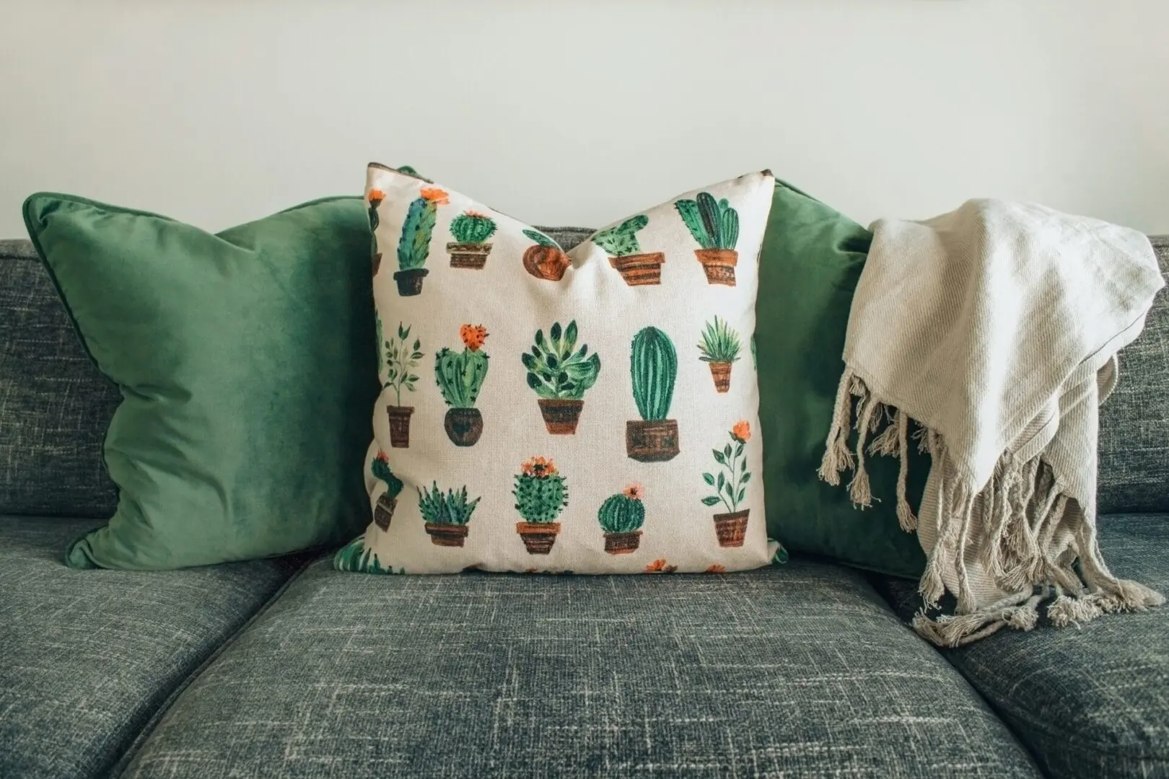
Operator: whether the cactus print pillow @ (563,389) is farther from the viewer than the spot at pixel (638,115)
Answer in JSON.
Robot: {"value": false}
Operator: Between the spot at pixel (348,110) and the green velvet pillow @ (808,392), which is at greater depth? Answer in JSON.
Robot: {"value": "spot at pixel (348,110)"}
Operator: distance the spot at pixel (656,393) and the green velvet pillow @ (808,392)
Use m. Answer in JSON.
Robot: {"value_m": 0.195}
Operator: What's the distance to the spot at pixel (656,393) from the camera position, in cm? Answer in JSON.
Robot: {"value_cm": 127.7}
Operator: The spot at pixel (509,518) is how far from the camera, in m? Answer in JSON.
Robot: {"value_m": 1.274}
